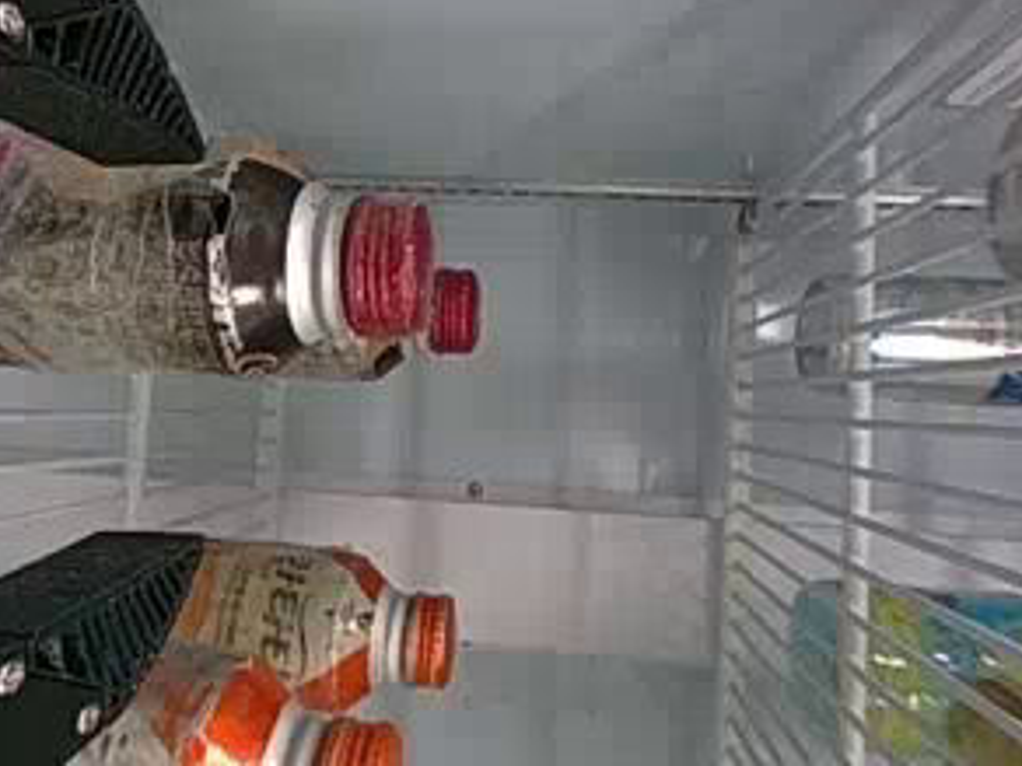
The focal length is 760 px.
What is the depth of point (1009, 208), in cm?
19.4
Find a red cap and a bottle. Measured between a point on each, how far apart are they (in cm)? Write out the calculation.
Red cap: at (390, 225), depth ~ 18.9 cm
Bottle: at (176, 267), depth ~ 17.3 cm
Offset across the image ~ 4.8 cm
Depth offset = 18.9 - 17.3 = 1.6 cm
Total distance = sqrt(offset across the image**2 + depth offset**2) = sqrt(4.8**2 + 1.6**2) = 5.1 cm
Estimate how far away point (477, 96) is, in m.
0.328
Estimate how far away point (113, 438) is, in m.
0.485
